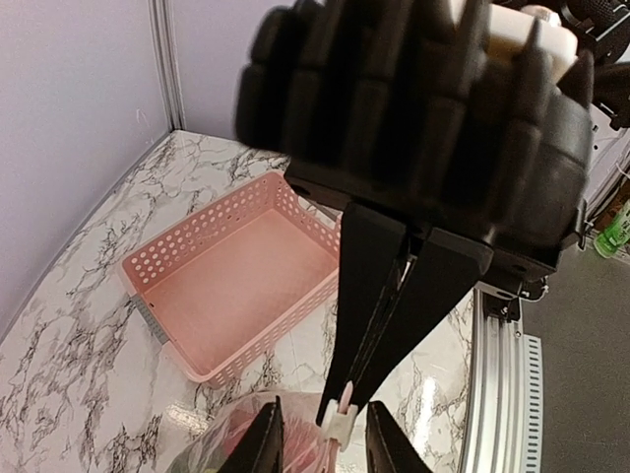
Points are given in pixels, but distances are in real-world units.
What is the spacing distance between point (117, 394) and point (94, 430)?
0.061 meters

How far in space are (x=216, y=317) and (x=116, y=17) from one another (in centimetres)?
57.9

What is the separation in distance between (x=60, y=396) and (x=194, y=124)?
661mm

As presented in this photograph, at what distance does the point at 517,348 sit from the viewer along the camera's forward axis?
0.449m

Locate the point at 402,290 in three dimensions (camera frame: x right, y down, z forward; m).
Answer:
(0.023, 0.014, 0.094)

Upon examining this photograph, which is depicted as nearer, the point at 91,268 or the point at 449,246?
the point at 449,246

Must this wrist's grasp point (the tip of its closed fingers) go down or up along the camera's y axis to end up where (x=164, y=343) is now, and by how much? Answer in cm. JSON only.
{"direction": "down", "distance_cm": 5.8}

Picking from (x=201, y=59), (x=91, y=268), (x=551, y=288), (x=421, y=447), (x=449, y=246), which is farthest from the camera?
(x=201, y=59)

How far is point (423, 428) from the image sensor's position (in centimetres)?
37.0

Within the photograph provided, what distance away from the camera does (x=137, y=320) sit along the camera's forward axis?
1.391 feet

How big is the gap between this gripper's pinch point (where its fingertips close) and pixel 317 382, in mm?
334

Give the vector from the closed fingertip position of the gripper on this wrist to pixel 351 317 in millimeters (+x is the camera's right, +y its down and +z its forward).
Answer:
(8, -30, 7)

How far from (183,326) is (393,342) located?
403 millimetres

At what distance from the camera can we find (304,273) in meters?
0.505

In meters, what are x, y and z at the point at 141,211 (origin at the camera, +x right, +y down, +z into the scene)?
(-0.333, -0.059, 0.554)

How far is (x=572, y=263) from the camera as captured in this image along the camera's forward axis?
1.880 ft

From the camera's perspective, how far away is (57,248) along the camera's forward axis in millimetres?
479

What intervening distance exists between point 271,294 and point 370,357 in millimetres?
390

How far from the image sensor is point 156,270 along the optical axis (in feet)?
1.469

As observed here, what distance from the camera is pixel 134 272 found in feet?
1.358

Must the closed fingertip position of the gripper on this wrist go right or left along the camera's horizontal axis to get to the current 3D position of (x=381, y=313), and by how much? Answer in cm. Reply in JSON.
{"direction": "right", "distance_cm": 1.8}

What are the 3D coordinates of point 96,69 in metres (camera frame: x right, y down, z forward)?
(-0.411, -0.317, 0.456)

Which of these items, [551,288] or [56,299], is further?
[551,288]

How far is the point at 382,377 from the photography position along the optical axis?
0.327 ft

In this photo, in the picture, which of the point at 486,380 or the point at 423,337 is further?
the point at 486,380

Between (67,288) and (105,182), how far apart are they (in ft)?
0.808

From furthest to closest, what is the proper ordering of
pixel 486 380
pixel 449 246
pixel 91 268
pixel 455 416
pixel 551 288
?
pixel 551 288 > pixel 91 268 > pixel 486 380 > pixel 455 416 > pixel 449 246
